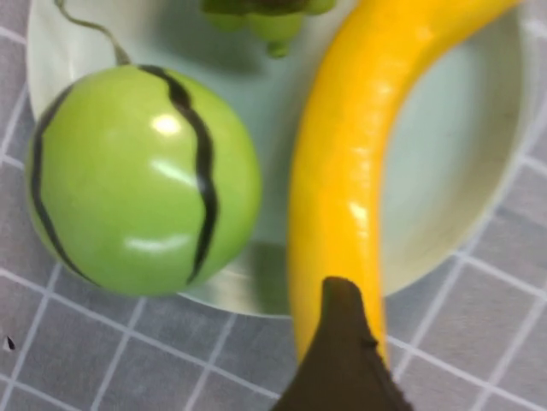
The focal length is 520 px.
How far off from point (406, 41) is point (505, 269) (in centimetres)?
11.0

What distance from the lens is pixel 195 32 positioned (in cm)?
20.9

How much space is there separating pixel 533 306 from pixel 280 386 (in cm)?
11.7

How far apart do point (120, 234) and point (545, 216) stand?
0.172 meters

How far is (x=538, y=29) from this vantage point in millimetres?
206

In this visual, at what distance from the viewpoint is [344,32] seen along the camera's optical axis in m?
0.180

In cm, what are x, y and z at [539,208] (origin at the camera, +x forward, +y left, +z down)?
(21.9, -11.2, -0.4)

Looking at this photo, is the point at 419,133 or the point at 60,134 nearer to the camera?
the point at 60,134

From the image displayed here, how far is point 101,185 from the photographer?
14.9cm

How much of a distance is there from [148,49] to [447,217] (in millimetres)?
140

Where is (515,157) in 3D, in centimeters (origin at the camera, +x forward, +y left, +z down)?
(20.3, -9.5, -2.3)

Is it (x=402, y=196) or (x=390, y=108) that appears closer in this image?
(x=390, y=108)

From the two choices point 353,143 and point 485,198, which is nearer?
point 353,143

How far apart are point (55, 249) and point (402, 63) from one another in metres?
0.128

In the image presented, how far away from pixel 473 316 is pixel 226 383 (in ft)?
0.377

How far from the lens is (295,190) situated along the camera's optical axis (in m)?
0.184

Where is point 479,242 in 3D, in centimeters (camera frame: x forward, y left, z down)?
(22.2, -8.9, 1.1)

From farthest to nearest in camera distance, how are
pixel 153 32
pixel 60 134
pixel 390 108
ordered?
pixel 153 32 > pixel 390 108 > pixel 60 134

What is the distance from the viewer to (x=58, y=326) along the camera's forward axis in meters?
0.239

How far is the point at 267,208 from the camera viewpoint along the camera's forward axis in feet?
0.728

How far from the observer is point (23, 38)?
218mm

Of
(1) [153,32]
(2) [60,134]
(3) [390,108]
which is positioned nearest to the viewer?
(2) [60,134]

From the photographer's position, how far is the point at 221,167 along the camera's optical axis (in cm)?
16.4
